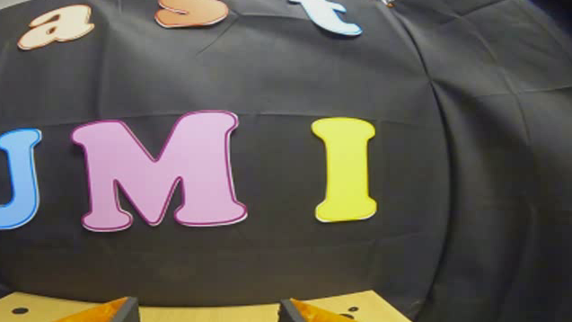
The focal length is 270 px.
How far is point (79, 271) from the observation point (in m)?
0.473

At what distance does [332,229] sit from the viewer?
0.658m

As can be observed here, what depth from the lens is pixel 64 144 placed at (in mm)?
478

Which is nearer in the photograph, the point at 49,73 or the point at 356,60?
the point at 49,73

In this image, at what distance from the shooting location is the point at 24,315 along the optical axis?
0.321 metres

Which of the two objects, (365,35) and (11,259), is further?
(365,35)

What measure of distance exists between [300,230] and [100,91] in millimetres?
610

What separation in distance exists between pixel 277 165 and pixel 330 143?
0.149 meters

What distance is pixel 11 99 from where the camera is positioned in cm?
41.2

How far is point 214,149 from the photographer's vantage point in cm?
57.3

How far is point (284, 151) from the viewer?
0.622 meters

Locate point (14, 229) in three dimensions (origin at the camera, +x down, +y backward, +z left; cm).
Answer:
(16.9, -41.1, 68.9)

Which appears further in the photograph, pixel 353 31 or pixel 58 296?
pixel 353 31

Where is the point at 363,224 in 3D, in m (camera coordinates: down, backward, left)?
(0.175, -0.683, -0.214)

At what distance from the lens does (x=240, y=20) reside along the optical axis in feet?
2.021

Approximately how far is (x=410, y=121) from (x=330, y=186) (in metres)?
0.368

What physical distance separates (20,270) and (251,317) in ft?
2.218

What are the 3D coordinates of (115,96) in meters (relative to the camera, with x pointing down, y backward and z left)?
(-0.188, -0.518, 0.368)

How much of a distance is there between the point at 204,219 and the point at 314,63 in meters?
0.520

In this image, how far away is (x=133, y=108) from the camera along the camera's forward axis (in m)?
0.529

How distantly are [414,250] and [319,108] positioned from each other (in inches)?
22.18
